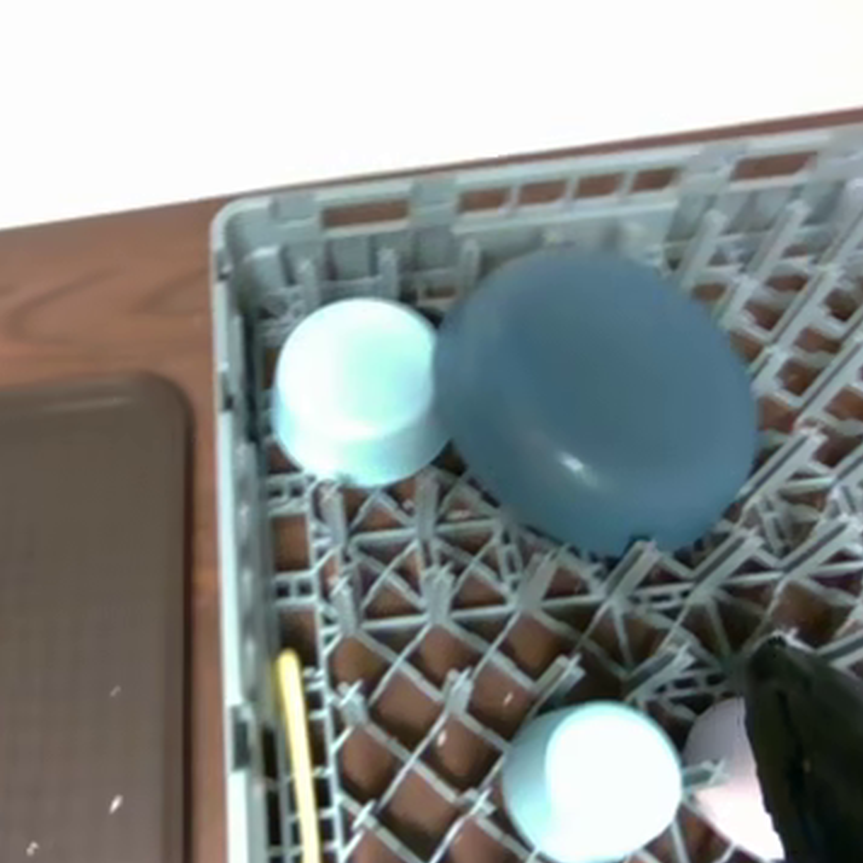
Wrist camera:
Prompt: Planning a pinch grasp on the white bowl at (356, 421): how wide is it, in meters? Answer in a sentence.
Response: The white bowl at (356, 421) has a width of 0.092 m.

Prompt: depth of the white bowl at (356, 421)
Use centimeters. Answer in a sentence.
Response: The white bowl at (356, 421) appears at a camera distance of 44.3 cm.

